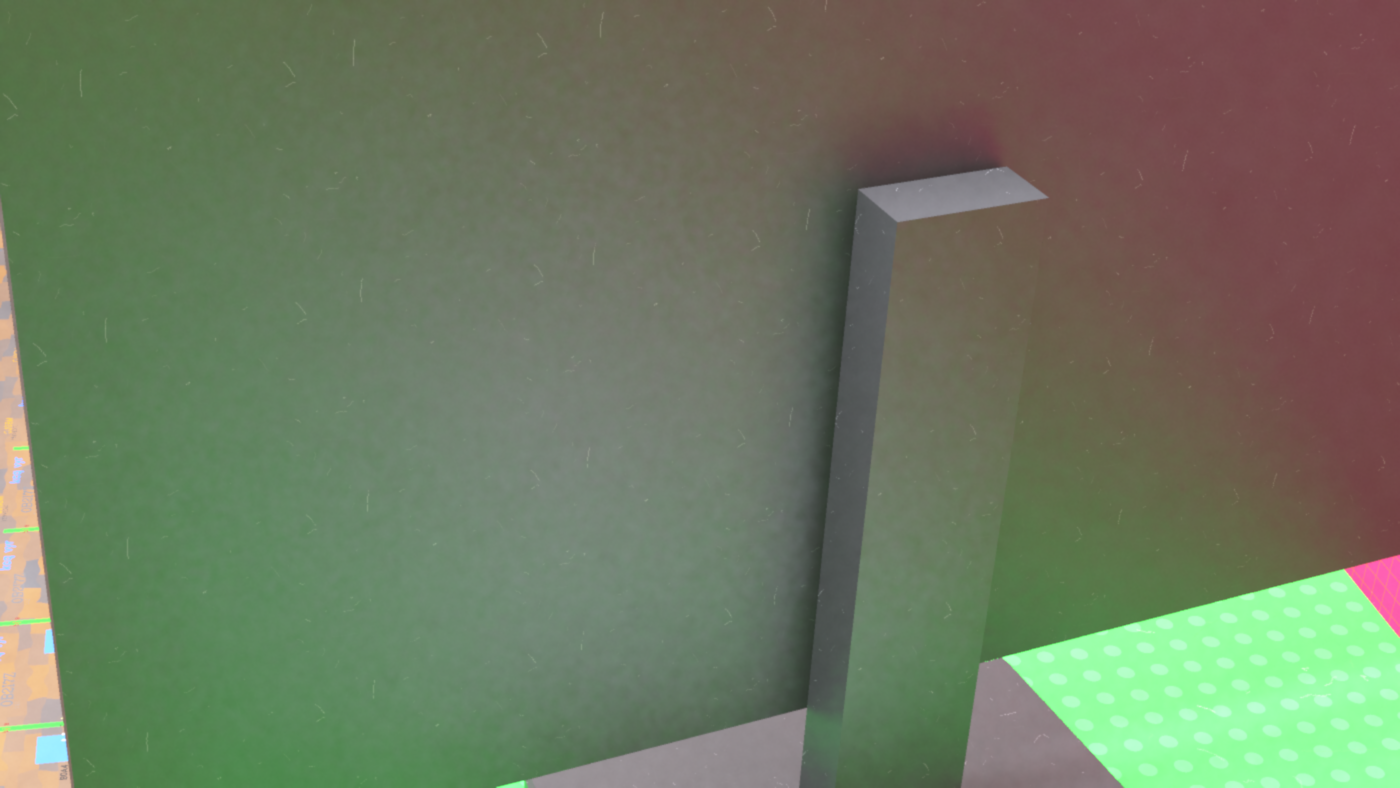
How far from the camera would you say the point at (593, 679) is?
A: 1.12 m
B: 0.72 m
B
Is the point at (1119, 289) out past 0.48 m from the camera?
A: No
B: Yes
B
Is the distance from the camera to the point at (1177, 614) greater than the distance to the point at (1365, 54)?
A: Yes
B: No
A
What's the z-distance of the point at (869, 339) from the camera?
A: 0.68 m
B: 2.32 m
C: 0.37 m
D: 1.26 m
A
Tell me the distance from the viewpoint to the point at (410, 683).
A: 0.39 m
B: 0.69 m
B
